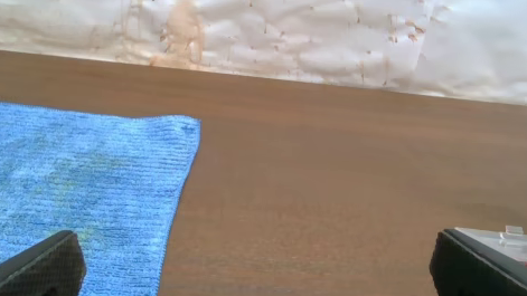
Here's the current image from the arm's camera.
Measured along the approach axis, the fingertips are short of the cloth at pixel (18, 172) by 0.20 m.
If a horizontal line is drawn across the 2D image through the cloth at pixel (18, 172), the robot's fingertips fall below it.
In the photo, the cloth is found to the left of the gripper.
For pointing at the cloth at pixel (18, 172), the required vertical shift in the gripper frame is down.
